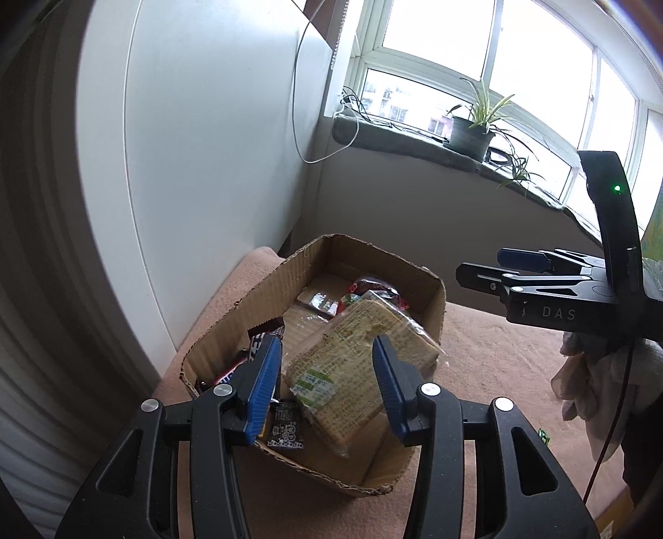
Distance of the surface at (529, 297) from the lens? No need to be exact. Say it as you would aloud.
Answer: Ten centimetres
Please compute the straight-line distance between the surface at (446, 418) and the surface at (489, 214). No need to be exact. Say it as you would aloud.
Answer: Eighty centimetres
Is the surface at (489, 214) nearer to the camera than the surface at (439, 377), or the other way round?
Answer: The surface at (439, 377)
